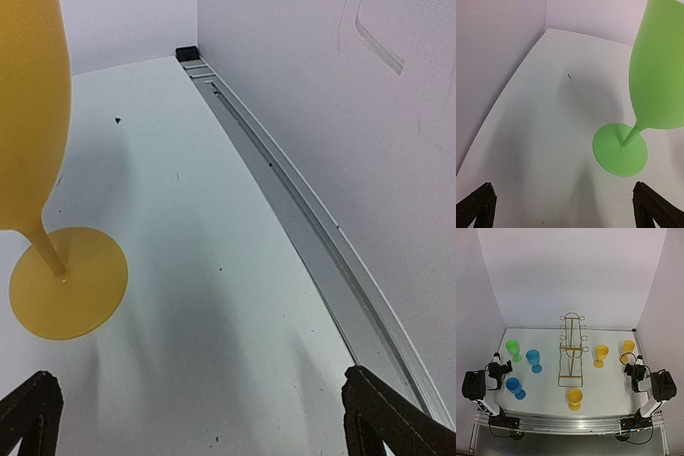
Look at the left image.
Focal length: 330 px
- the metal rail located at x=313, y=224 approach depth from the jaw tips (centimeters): 14.3
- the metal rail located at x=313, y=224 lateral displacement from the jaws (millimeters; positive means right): +83
